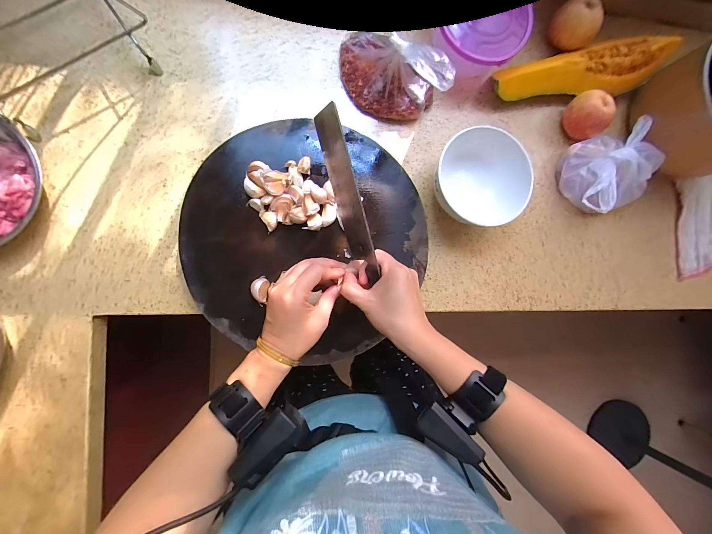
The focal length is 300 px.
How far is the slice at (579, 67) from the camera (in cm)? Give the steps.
Edge pixels: (496, 92), (683, 40)
Actual size ≈ 35.7 cm
Size in pixels = √((683 − 496)² + (92 − 40)²) = 194 px
Depth = focal length × actual size / size in pixels = 300 × 35.7 / 194 = 55.2 cm
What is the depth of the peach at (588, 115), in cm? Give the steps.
Edge pixels: (561, 114), (616, 114)
Actual size ≈ 10.0 cm
Size in pixels = 616 − 561 = 55 px
Depth = focal length × actual size / size in pixels = 300 × 10.0 / 55 = 54.5 cm
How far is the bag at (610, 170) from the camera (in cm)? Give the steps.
Edge pixels: (560, 192), (661, 152)
Actual size ≈ 19.9 cm
Size in pixels = √((661 − 560)² + (192 − 152)²) = 109 px
Depth = focal length × actual size / size in pixels = 300 × 19.9 / 109 = 54.8 cm
